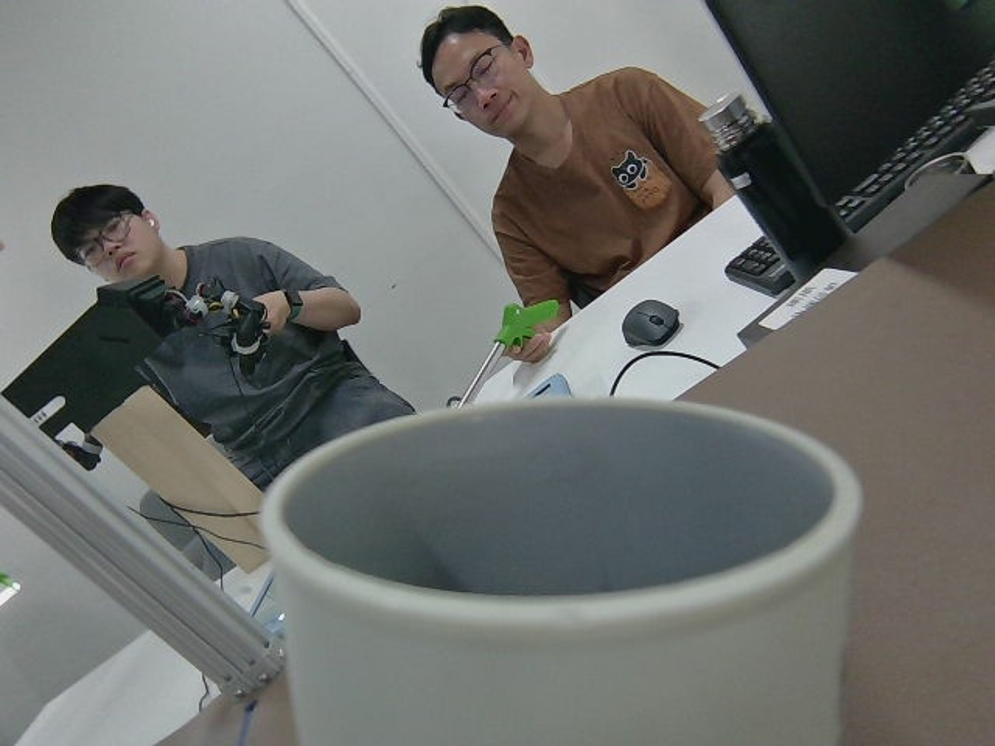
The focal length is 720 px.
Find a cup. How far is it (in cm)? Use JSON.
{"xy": [554, 571], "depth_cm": 14.5}
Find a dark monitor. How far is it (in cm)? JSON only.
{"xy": [848, 73], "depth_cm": 55.4}
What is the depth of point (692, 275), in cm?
104.7
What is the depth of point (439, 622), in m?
0.07
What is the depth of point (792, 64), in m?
0.54
